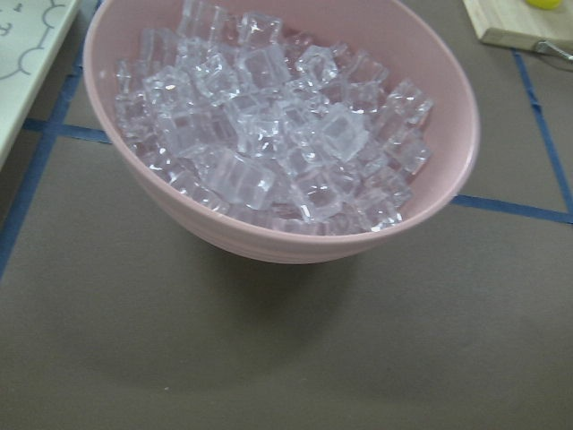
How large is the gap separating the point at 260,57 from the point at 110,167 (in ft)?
0.39

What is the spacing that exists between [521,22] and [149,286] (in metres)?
0.46

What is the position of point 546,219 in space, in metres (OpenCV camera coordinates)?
(0.207, 0.002, 0.332)

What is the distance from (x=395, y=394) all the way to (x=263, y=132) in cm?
16.8

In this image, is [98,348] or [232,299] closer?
[98,348]

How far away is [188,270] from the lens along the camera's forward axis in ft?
0.82

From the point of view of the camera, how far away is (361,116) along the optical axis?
0.810ft

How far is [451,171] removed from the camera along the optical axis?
0.21 meters

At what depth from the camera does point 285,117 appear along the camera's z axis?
238 millimetres

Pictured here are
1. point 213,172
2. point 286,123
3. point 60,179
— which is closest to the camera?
point 213,172

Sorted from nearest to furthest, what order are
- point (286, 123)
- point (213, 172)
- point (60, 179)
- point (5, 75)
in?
point (213, 172) → point (286, 123) → point (60, 179) → point (5, 75)

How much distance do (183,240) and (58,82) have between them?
0.15 m

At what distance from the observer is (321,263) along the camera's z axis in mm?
270

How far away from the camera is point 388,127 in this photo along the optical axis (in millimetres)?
262

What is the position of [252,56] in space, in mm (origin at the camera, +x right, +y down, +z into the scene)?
(-21, -97, 251)

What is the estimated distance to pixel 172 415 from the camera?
212 millimetres

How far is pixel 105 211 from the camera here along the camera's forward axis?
0.26m

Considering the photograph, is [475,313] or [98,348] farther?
[475,313]

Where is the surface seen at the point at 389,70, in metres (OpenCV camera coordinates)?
(0.068, -0.098, 0.277)

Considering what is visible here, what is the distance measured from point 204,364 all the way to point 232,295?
42 millimetres

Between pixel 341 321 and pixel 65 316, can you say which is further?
pixel 341 321

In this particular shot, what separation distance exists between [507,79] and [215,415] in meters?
0.40

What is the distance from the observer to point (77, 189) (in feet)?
0.85
